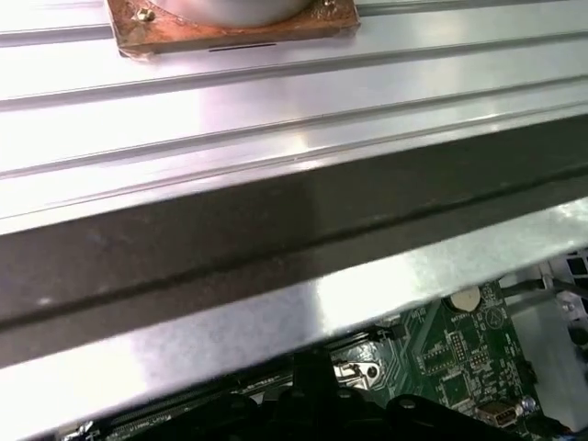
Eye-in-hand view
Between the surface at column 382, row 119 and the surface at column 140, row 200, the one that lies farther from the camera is the surface at column 382, row 119.
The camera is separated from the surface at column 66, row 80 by 20.2 centimeters.
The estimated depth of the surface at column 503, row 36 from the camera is 28.1 centimeters.
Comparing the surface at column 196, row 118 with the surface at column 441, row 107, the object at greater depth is the surface at column 441, row 107.
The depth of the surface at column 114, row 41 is 21.2 centimeters.
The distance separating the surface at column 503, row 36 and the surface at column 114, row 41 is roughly 28.1 centimeters.
